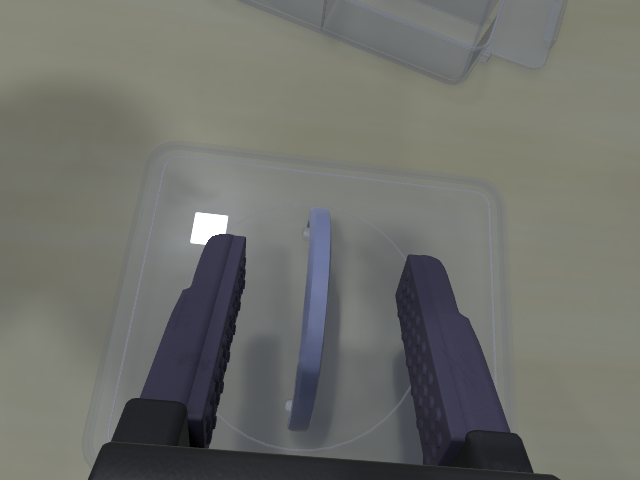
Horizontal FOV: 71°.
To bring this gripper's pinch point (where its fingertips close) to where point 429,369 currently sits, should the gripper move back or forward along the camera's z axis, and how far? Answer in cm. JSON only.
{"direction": "back", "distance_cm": 3.2}

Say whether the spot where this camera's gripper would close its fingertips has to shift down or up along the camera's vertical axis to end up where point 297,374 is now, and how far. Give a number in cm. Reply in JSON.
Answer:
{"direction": "down", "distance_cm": 3.0}

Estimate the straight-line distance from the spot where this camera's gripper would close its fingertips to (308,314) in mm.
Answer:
15

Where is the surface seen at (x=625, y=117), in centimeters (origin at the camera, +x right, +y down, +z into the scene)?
(15.1, -6.0, 22.1)

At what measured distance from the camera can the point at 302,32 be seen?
0.218 metres

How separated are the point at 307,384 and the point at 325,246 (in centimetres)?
3.9

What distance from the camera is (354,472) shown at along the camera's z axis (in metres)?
0.065

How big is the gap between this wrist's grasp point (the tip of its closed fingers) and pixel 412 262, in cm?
2.5

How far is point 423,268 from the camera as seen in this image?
0.122 metres

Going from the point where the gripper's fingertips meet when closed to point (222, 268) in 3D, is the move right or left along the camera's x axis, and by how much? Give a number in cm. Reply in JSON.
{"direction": "left", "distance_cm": 2.5}

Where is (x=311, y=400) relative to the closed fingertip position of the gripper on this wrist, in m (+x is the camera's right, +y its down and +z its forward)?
(-0.004, 0.038, -0.002)

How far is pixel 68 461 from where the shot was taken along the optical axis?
0.154 meters

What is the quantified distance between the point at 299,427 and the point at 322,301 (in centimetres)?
4.5

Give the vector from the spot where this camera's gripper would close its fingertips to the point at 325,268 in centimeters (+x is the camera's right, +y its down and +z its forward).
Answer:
(0.0, 0.0, -0.2)

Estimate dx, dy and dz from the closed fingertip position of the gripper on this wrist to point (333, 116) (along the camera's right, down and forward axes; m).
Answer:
(0.005, -0.064, 0.075)

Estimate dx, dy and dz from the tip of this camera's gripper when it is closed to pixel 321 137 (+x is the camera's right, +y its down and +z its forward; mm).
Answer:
(-1, -54, 71)

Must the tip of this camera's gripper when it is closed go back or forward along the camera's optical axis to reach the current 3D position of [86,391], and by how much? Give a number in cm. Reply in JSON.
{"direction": "forward", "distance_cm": 3.1}

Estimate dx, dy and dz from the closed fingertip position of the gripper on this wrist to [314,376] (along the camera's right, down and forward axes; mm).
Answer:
(-3, 30, -5)

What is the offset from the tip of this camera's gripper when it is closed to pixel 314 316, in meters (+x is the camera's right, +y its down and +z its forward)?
(-0.003, 0.013, -0.007)
